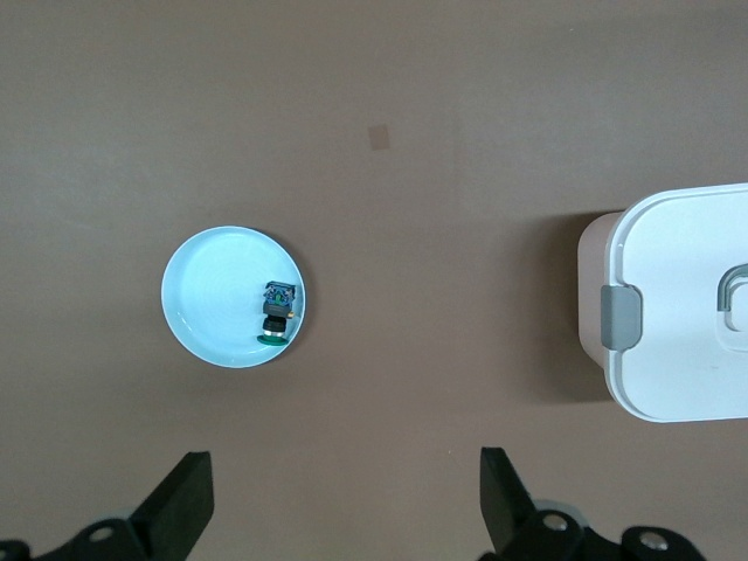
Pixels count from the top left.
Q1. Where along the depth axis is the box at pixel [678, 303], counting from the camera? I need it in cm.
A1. 43.9 cm

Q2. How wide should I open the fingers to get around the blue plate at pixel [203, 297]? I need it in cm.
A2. 18.6 cm

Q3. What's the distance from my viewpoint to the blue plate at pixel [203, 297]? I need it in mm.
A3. 594 mm

